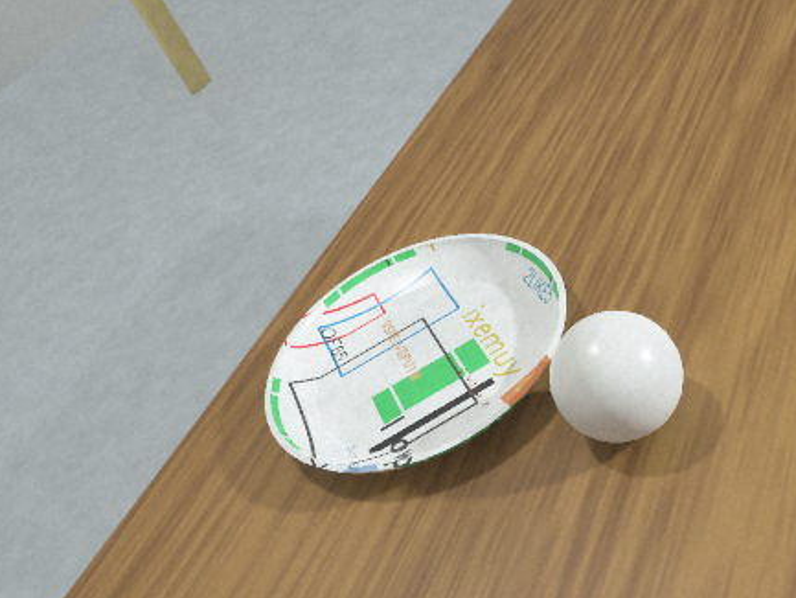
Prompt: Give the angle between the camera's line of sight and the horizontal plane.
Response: ~34°.

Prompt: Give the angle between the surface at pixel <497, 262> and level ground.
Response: ~32°.

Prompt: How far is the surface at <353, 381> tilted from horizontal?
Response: ~0°.

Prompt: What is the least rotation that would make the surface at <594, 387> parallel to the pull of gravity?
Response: ~39°.

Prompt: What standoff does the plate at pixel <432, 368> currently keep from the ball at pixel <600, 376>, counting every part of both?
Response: ~0.014 meters.

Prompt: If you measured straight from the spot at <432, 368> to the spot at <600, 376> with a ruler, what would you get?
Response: ~0.131 meters.

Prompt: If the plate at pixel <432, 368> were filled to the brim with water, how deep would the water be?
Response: ~0.015 meters.

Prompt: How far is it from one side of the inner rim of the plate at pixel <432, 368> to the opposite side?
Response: ~0.168 meters.

